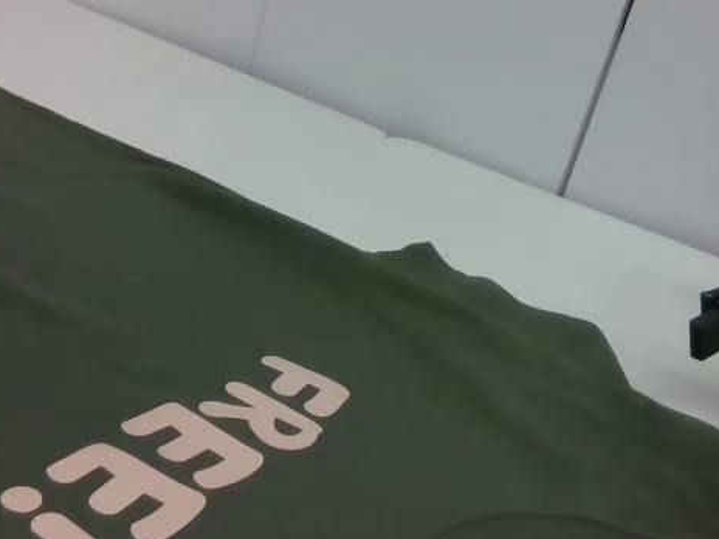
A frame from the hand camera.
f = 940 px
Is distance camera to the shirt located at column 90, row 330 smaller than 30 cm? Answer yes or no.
no

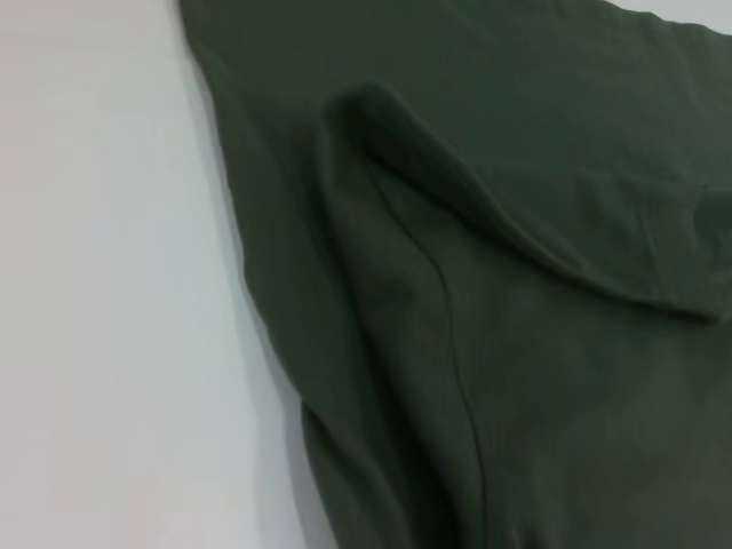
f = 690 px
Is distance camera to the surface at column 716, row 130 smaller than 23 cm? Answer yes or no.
no

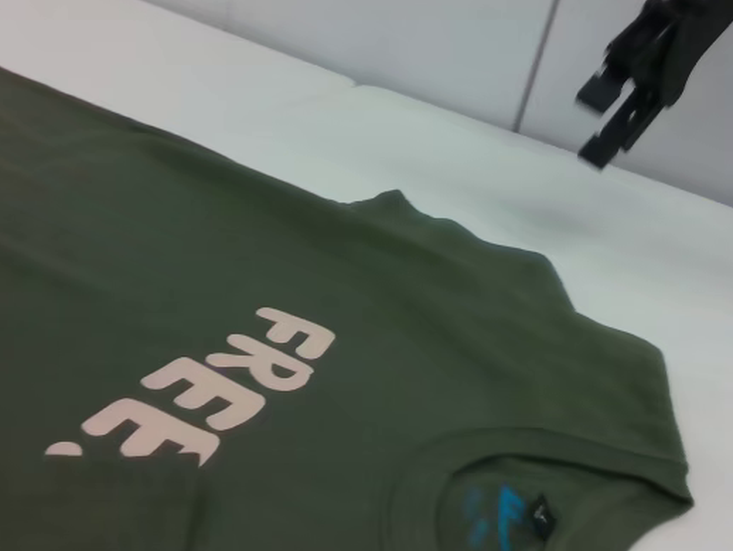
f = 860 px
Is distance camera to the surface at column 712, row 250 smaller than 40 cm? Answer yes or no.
no

